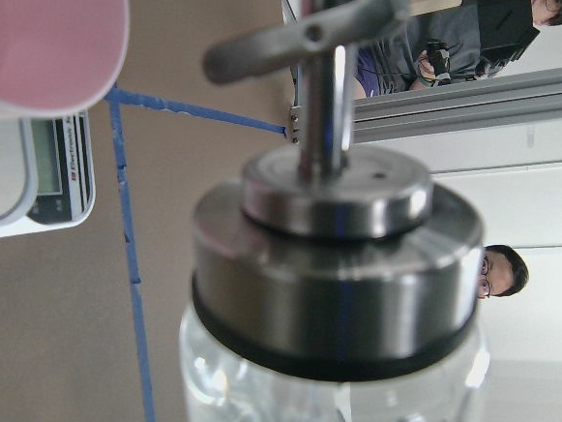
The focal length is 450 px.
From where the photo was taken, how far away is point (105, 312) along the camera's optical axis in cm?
27.9

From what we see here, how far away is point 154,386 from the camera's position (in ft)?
1.046

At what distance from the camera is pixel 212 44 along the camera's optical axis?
1.450 ft

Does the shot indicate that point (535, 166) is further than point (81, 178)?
Yes

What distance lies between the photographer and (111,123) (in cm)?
29.5

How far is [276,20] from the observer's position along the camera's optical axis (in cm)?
63.9

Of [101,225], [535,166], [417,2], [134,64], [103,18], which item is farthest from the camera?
[535,166]

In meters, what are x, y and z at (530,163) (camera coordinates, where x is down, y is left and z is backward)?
(-0.243, -1.264, -2.275)

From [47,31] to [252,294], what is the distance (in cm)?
13.6

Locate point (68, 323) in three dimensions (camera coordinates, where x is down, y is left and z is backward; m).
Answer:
(0.063, 0.119, -0.250)

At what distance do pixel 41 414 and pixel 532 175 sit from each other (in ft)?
8.175

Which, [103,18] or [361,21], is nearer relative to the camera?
[103,18]

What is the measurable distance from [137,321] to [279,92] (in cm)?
40.5

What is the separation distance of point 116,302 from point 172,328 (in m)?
0.069

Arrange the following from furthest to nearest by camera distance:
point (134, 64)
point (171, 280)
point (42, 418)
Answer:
point (171, 280), point (134, 64), point (42, 418)

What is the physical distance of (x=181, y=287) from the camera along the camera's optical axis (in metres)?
0.361

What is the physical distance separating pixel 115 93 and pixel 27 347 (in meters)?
0.167

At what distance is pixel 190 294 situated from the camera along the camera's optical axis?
0.371m

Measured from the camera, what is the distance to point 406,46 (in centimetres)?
154.6

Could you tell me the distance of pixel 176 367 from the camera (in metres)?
0.346

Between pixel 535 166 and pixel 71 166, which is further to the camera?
pixel 535 166

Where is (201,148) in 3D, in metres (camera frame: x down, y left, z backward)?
(-0.057, 0.072, -0.407)

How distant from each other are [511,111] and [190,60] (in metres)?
0.395
